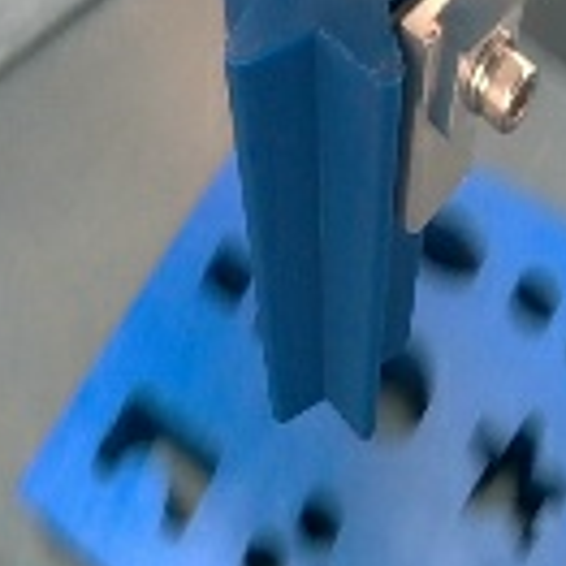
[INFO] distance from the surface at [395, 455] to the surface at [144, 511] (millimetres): 110
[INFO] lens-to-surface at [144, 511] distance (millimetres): 296
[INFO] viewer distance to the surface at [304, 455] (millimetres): 302
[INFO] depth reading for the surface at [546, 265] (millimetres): 333
